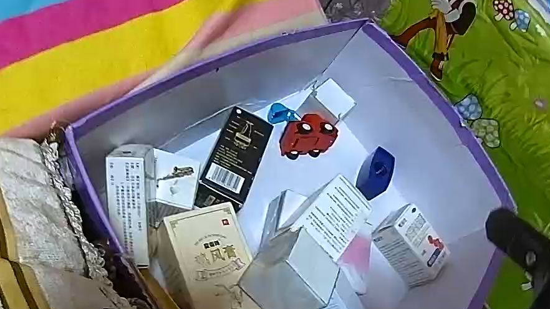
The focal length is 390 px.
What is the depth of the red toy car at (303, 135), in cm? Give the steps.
True span: about 5.5 cm
Edge pixels: (280, 138), (338, 132)
Span in the image = sqrt((338 - 280)^2 + (138 - 132)^2) = 58 px
Depth = focal length * true span / span in the image = 390 * 5.5 / 58 = 37.0 cm
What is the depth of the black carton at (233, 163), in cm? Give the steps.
True span: about 3.8 cm
Edge pixels: (210, 154), (256, 172)
Span in the image = sqrt((256 - 210)^2 + (172 - 154)^2) = 49 px
Depth = focal length * true span / span in the image = 390 * 3.8 / 49 = 30.2 cm
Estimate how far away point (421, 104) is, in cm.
34.0
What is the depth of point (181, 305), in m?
0.234
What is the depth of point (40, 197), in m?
0.139
